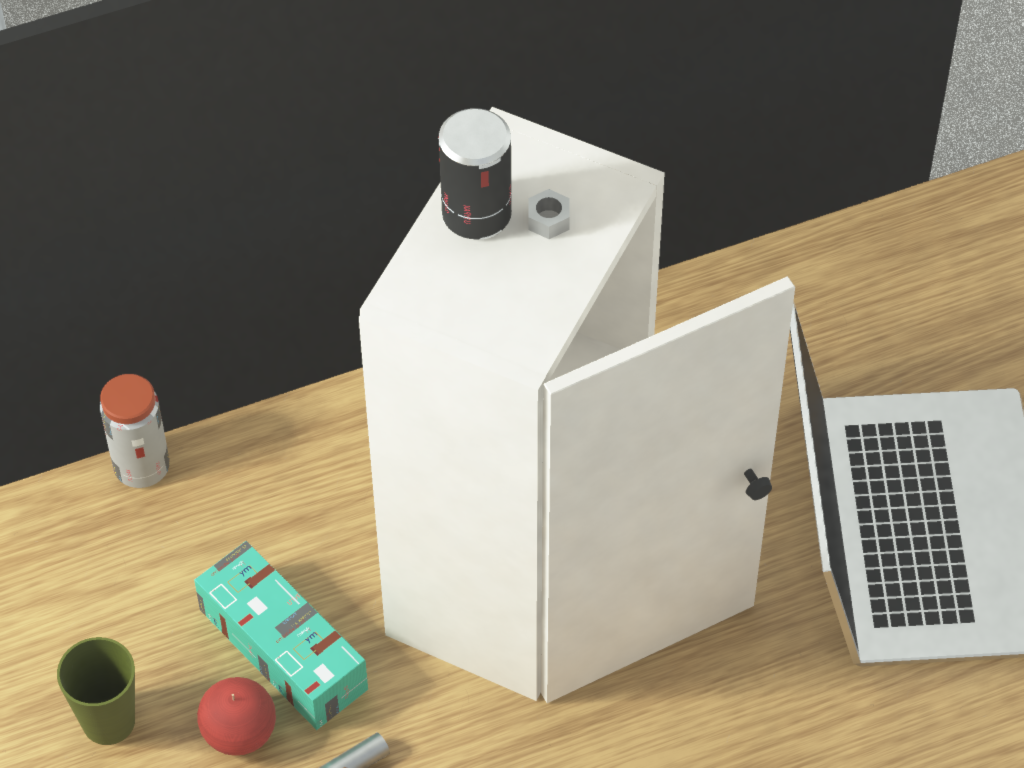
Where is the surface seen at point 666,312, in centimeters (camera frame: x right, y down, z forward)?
(18.2, -8.4, 346.4)

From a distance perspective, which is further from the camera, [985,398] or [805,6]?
[805,6]

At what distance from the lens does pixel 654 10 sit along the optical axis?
3.532m

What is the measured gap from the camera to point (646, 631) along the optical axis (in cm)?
315.9

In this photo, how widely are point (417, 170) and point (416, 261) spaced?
86.4cm

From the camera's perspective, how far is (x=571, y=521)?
9.453ft

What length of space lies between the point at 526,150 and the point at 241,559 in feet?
2.093

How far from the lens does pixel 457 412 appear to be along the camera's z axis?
2773 mm

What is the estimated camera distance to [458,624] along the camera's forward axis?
3123mm

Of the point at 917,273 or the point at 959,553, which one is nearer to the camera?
the point at 959,553

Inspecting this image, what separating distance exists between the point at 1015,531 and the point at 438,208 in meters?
0.866

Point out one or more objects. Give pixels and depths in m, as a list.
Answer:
- jar [134,431]: 3.230 m
- nut [551,204]: 2.780 m

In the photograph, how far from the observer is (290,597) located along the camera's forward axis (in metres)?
3.175

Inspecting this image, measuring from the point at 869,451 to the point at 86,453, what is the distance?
1.071m

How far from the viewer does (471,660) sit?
10.424 feet

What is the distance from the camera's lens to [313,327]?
3789 millimetres

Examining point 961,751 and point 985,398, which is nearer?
point 961,751

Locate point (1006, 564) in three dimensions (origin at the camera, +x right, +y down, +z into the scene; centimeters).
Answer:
(54.7, 20.0, 325.9)
